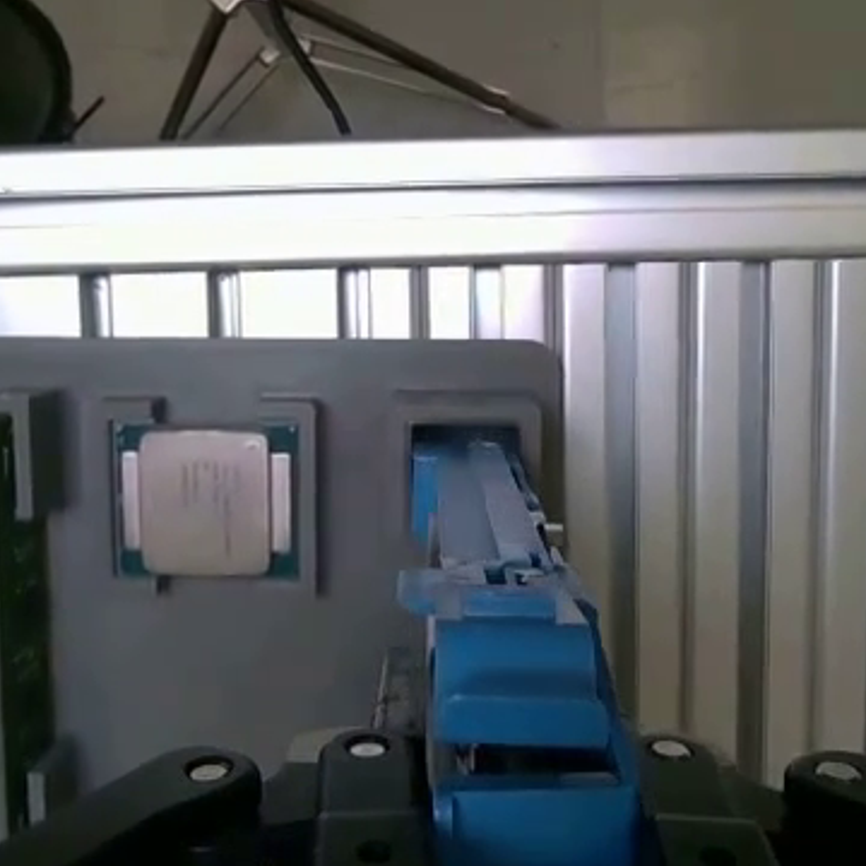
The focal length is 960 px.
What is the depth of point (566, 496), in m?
0.288
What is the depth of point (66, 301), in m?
0.288
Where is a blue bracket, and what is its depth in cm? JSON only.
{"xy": [535, 785], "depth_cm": 10.8}
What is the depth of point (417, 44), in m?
1.058
